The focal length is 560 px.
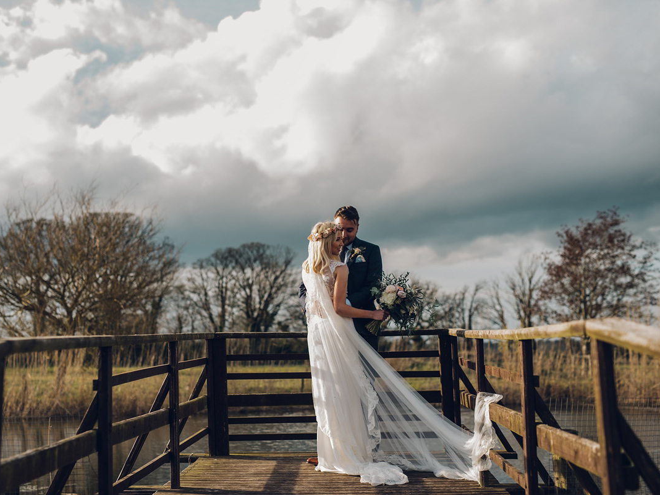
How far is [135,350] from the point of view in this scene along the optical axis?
14.4 metres

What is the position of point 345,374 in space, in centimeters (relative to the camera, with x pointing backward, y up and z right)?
(-411, -92, 11)

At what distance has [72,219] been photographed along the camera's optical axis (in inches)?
592

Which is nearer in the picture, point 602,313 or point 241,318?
point 602,313

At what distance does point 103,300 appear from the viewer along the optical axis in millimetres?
14384

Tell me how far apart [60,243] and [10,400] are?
5755 millimetres

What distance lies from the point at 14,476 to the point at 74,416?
364 inches

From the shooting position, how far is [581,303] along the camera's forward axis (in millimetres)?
18381

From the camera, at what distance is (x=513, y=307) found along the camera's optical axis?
75.9 feet

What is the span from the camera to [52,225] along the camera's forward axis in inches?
584

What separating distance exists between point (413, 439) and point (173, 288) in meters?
13.7

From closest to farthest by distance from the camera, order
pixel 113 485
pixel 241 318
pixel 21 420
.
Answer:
pixel 113 485, pixel 21 420, pixel 241 318

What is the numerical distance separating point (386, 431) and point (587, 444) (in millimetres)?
2107

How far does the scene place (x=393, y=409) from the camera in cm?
405

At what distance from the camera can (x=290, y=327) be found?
973 inches

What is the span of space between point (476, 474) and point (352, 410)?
36.1 inches

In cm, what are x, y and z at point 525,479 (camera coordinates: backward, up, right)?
(-308, -126, 106)

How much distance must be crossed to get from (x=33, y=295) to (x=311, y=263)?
1254 cm

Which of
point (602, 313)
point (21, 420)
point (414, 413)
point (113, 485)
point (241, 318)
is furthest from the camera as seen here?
point (241, 318)

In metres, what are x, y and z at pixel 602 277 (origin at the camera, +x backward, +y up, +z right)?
(-18.24, -0.95, 8.70)

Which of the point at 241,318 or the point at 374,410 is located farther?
the point at 241,318

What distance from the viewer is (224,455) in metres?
4.98

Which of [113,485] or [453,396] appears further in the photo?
[453,396]
